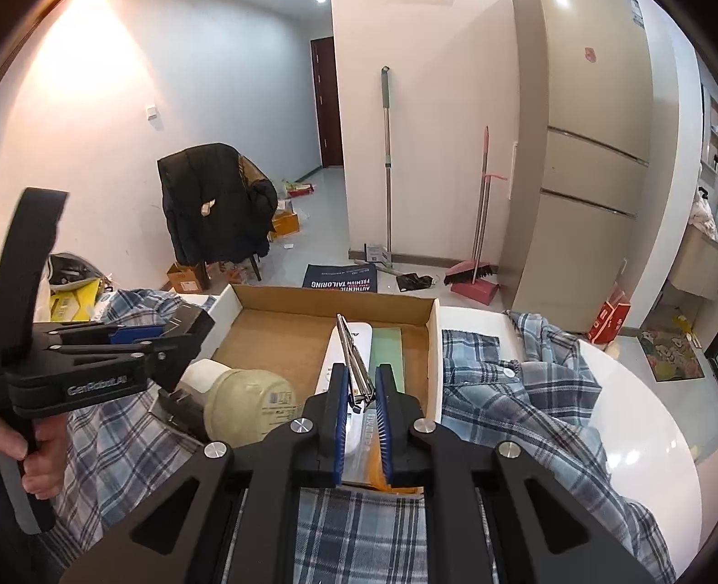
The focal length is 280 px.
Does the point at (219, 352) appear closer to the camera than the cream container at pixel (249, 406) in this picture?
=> No.
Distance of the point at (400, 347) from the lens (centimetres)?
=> 26.5 cm.
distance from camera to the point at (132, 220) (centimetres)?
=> 131.0 cm.
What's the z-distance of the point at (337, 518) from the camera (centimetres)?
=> 15.4 cm.
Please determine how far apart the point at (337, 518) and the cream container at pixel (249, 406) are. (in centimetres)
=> 10.7 cm.
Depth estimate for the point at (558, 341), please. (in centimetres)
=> 24.8 cm.
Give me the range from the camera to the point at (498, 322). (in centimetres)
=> 30.6 cm.
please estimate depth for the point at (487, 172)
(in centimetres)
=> 123.2 cm.
